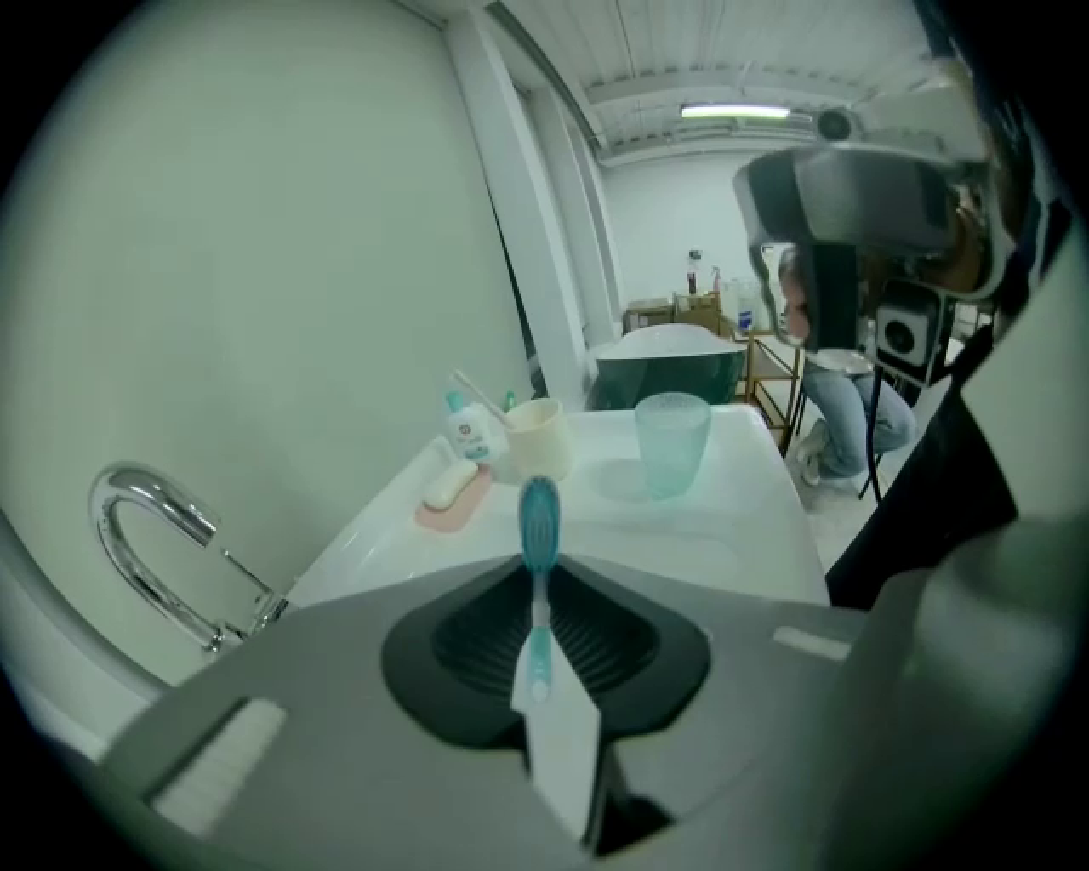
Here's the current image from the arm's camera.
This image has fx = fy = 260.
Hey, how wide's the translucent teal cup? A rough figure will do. The translucent teal cup has a width of 7cm.
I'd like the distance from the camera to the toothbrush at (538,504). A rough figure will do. Looking through the camera, the toothbrush at (538,504) is about 10cm away.
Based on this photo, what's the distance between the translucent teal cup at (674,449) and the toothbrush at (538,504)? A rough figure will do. The vector from the translucent teal cup at (674,449) to the toothbrush at (538,504) has a length of 19cm.
